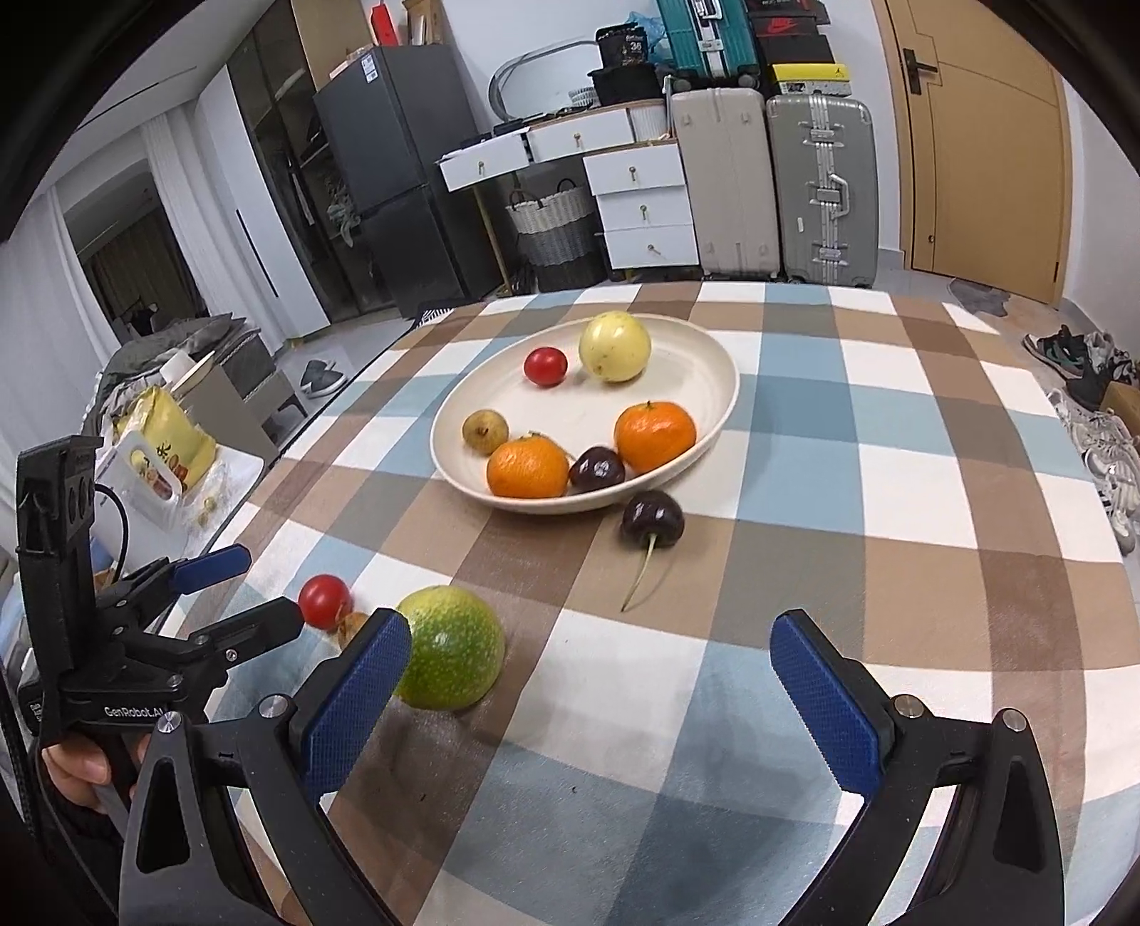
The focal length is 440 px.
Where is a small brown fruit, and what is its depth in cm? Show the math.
Position in the image: (485, 432)
Opposite edges: (466, 445), (503, 416)
Span in pixels = sqrt((503 - 466)^2 + (445 - 416)^2) = 47 px
Actual span: about 3.3 cm
Depth = focal length * actual span / span in pixels = 440 * 3.3 / 47 = 30.9 cm
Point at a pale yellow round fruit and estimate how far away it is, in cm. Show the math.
Position in the image: (615, 346)
Opposite edges: (578, 347), (651, 347)
Span in pixels = 651 - 578 = 73 px
Actual span: about 5.5 cm
Depth = focal length * actual span / span in pixels = 440 * 5.5 / 73 = 33.2 cm
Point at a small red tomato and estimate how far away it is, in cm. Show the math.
Position in the image: (546, 365)
Opposite edges: (523, 367), (567, 367)
Span in pixels = 567 - 523 = 44 px
Actual span: about 3.6 cm
Depth = focal length * actual span / span in pixels = 440 * 3.6 / 44 = 36.0 cm
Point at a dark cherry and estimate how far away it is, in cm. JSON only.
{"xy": [650, 518], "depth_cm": 21.6}
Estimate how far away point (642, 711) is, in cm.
17.1
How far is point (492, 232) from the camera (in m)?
1.918
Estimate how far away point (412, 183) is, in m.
1.655
